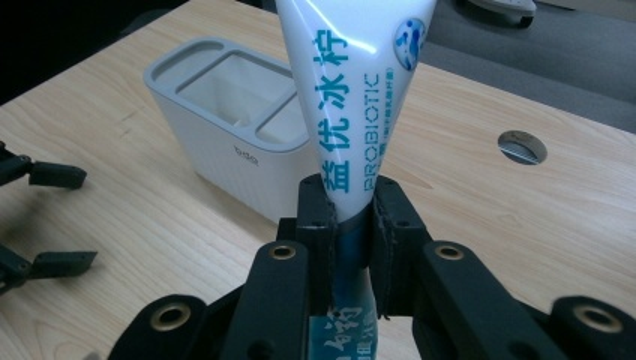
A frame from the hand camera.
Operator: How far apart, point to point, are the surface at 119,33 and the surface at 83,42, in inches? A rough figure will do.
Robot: 6
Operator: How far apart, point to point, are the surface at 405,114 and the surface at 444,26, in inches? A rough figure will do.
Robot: 58
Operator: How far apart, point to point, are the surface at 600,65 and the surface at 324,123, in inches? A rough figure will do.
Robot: 73
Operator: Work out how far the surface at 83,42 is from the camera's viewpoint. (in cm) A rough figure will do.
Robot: 131
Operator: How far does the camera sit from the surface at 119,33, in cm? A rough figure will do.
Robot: 139
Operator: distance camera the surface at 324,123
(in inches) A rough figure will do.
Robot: 3
